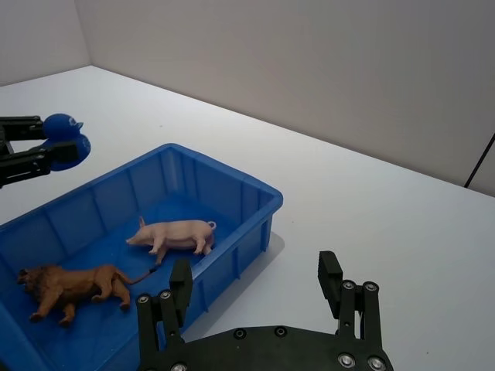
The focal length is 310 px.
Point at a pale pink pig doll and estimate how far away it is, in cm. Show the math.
Position in the image: (182, 235)
Opposite edges: (128, 239), (212, 244)
Span in the image = sqrt((212 - 128)**2 + (244 - 239)**2) = 84 px
Real span ~ 9.2 cm
Depth = focal length * real span / span in the image = 310 * 9.2 / 84 = 34.0 cm
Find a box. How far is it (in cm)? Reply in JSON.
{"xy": [80, 231], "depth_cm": 32.7}
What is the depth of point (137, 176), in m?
0.362
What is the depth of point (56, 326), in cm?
26.8
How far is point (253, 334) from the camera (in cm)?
11.2
